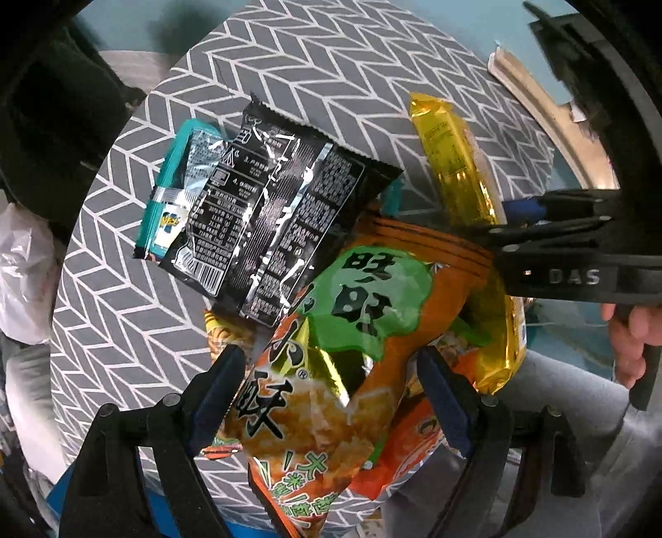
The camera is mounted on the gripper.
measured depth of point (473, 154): 12 centimetres
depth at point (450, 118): 12 centimetres
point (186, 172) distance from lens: 13 centimetres
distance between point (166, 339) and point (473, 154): 23 centimetres
